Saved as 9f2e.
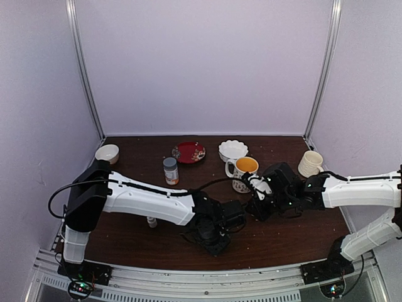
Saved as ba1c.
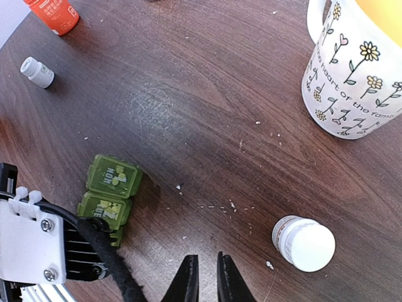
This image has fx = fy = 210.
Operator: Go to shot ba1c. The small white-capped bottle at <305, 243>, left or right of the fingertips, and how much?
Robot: Right: 2.2 in
